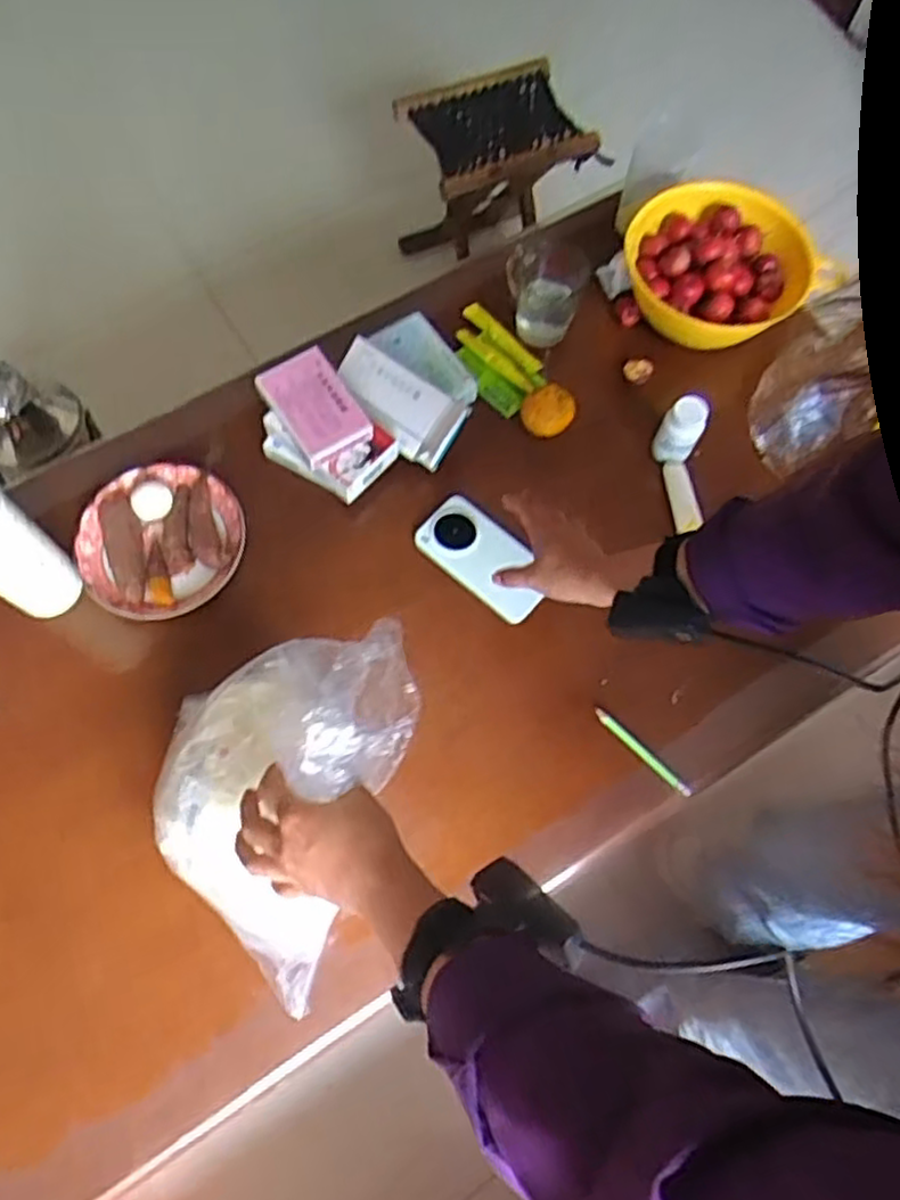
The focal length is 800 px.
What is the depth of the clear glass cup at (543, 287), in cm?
87.6
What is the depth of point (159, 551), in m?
0.794
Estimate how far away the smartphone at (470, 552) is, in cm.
79.6
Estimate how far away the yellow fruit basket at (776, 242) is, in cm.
83.8
